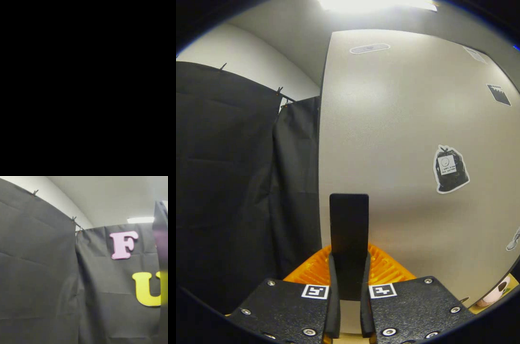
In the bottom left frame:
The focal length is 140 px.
depth to the spot at (66, 197) = 2.59 meters.
the spot at (94, 224) distance from lens = 3.82 meters.
lens-to-spot at (143, 204) distance = 2.75 meters.
